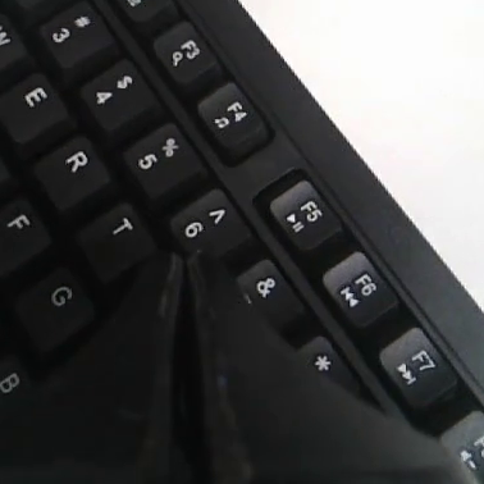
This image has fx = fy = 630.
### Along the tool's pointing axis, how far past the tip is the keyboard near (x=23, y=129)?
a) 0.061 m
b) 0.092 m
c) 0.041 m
c

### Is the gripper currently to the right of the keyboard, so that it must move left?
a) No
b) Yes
b

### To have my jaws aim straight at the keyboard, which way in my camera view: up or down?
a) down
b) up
b

